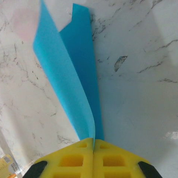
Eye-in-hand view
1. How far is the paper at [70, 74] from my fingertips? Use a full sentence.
The distance separating the paper at [70, 74] from the fingertips is 63 millimeters.
